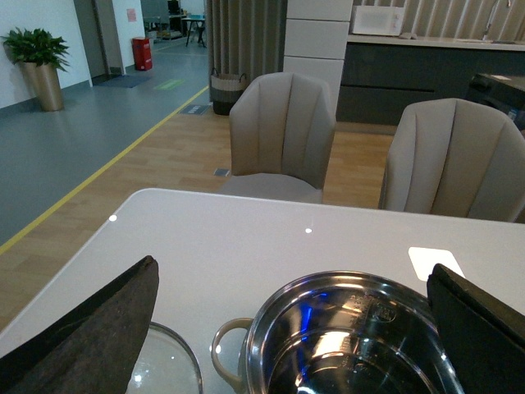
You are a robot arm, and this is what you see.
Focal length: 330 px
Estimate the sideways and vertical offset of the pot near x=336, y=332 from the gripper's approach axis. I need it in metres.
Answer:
right 0.083 m / down 0.270 m
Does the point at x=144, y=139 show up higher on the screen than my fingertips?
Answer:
yes
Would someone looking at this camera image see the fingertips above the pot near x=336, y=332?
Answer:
yes
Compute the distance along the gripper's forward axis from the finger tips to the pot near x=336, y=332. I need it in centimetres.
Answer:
19.0 cm
